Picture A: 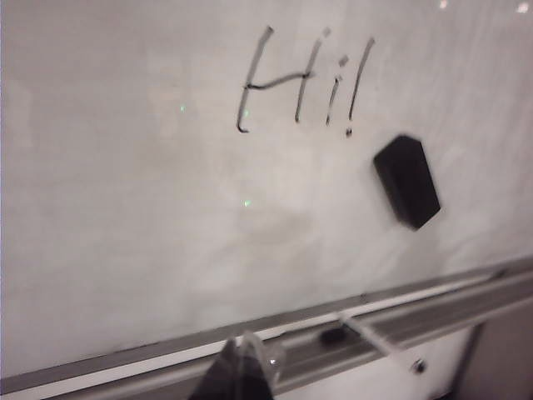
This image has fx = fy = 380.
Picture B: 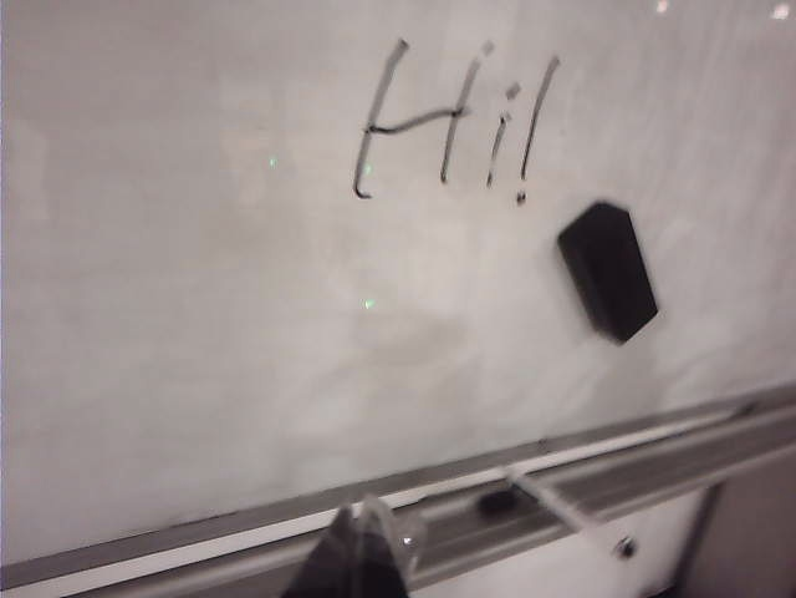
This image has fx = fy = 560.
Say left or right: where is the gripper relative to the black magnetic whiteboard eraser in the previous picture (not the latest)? Left
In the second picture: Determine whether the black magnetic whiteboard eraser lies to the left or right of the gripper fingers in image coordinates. Right
